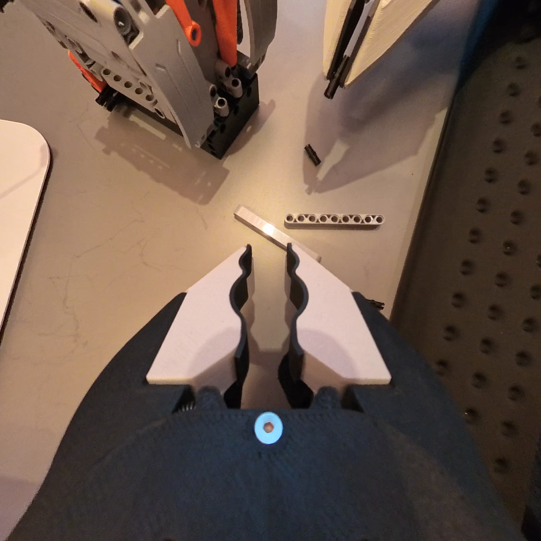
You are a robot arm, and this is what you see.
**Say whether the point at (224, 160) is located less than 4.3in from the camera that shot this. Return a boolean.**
False

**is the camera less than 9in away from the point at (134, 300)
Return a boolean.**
True

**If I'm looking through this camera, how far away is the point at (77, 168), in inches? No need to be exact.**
7in.

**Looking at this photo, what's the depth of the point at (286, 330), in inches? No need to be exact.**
6in.

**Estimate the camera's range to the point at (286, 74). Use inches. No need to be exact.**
7in.

